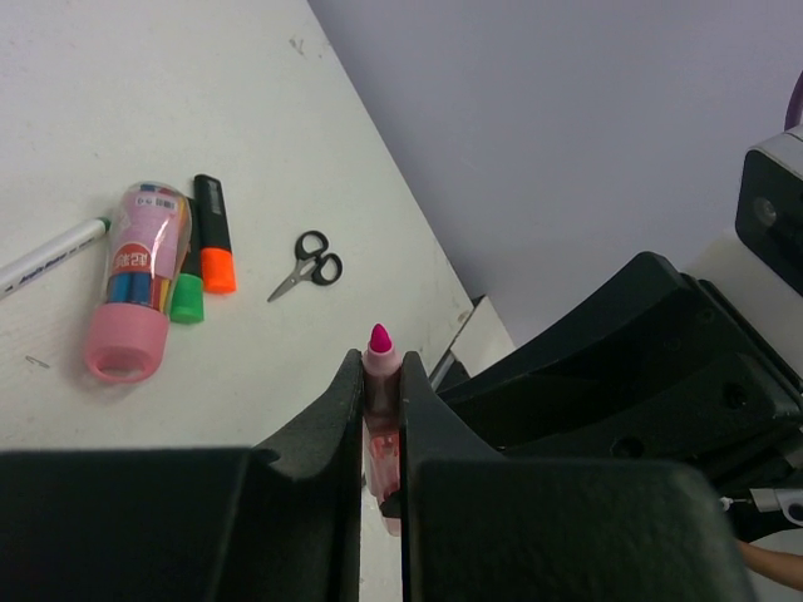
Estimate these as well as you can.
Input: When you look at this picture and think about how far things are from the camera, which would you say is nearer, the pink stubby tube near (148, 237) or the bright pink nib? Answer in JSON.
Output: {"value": "bright pink nib"}
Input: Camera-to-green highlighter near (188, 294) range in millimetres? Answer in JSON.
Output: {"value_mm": 351}
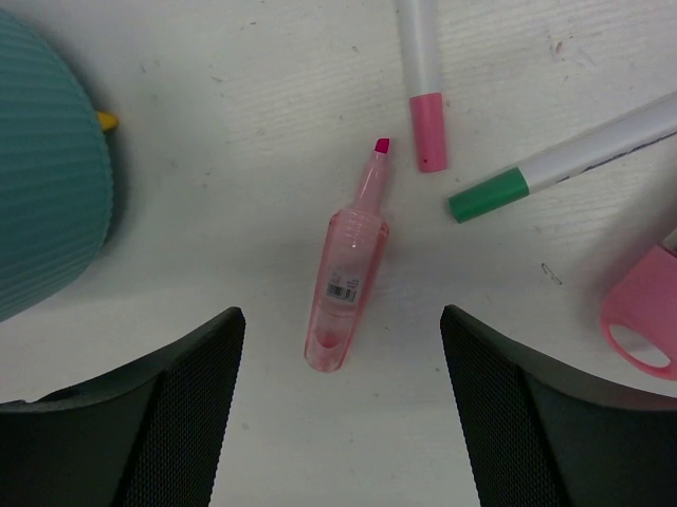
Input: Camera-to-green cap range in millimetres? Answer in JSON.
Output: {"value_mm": 165}
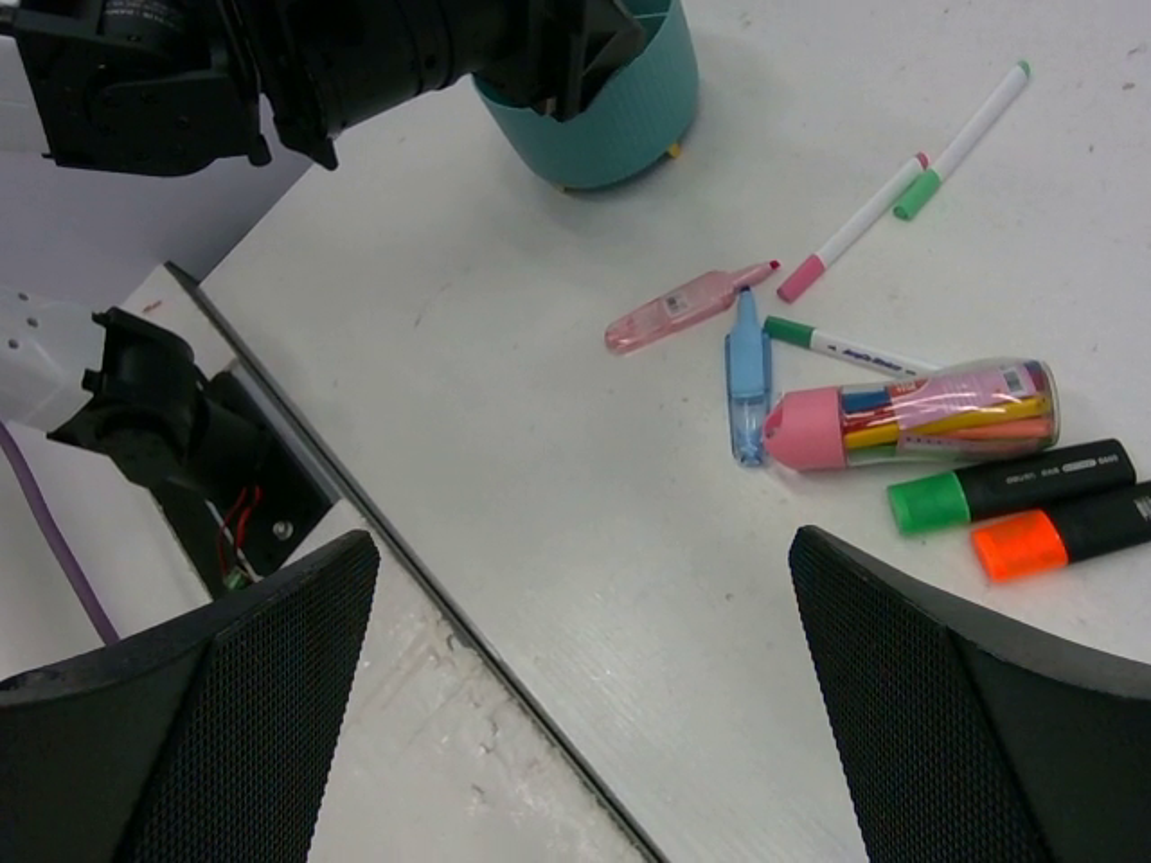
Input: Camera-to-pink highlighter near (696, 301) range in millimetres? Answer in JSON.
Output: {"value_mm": 443}
